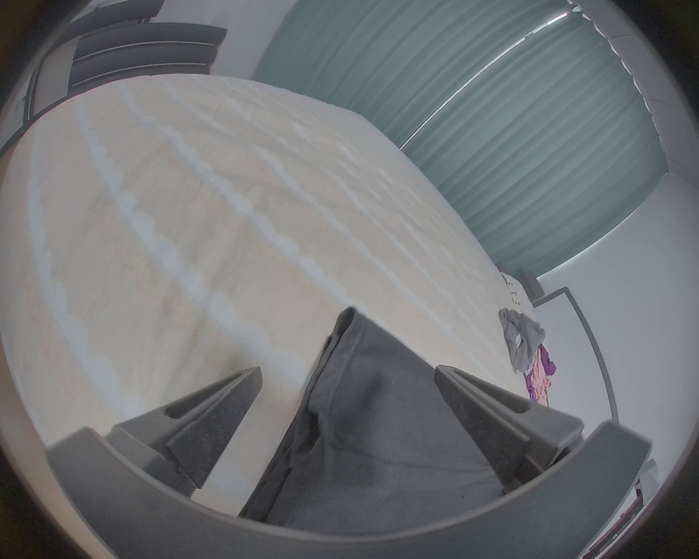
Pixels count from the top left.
Of the point at <325, 276> and the point at <389, 137>, is the latter farther from the camera?
1: No
2: Yes
2
Give me the depth of the point at <243, 356>.
1: 4.6 centimeters
2: 45.6 centimeters
3: 9.9 centimeters
4: 21.3 centimeters
3
The point at <347, 108> farther than the point at <443, 328> by?
1: 48.7 centimeters
2: 95.8 centimeters
2
The point at <426, 288> vs the point at <409, 124>, which is nearer the lens?
1: the point at <409, 124>
2: the point at <426, 288>
2
Between the point at <347, 108> and the point at <426, 288>, what's the distance?
1: 169.5 centimeters
2: 336.3 centimeters
1
How far is the point at <325, 276> located from the point at <443, 328>?
1: 19.8 centimeters
2: 33.4 centimeters
1
Estimate the distance that separates the point at <243, 356> and the point at <389, 137>.
1: 602.0 centimeters
2: 168.8 centimeters
3: 1137.0 centimeters
4: 318.8 centimeters
2
